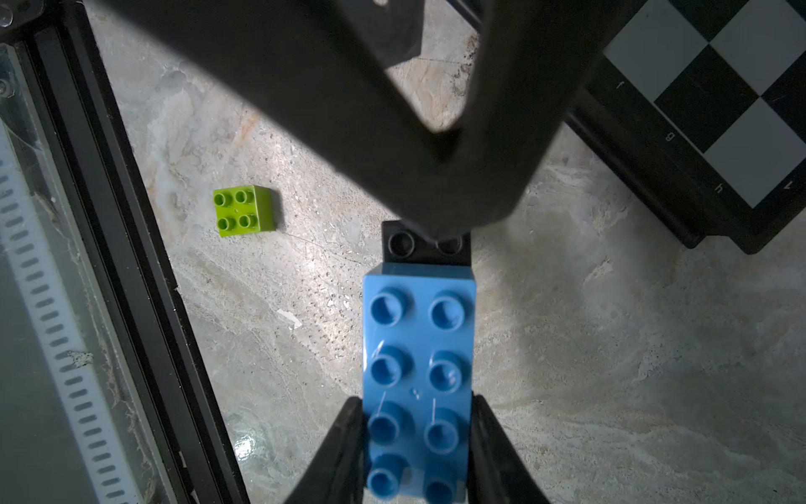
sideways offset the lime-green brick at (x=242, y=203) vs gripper 126mm left
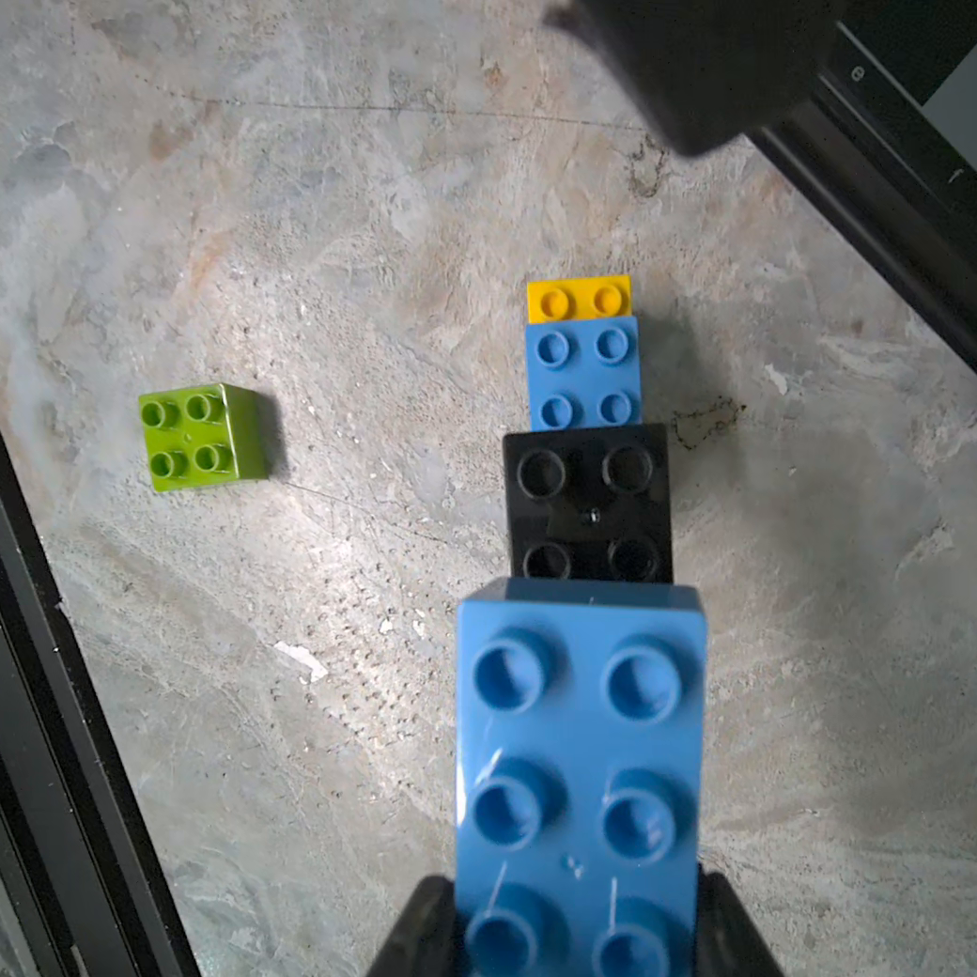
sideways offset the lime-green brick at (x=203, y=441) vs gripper 130mm left
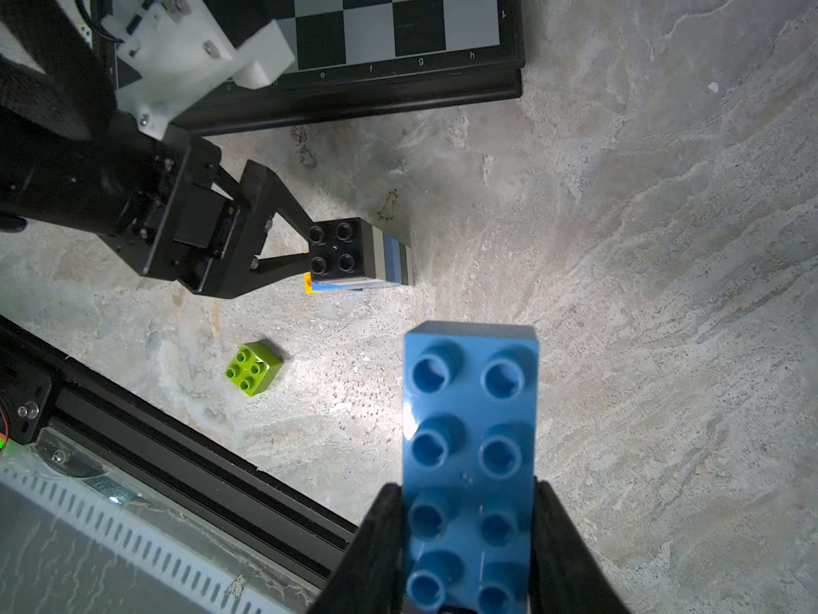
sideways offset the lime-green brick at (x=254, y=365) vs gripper 182mm left
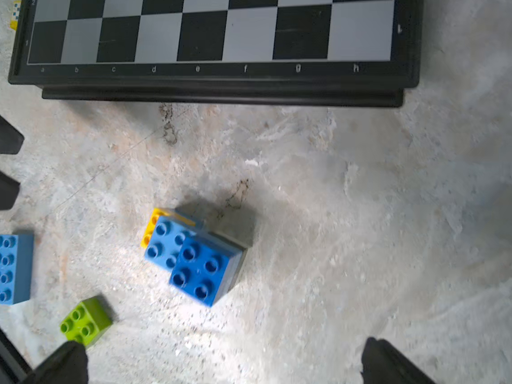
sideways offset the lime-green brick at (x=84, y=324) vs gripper 126mm left
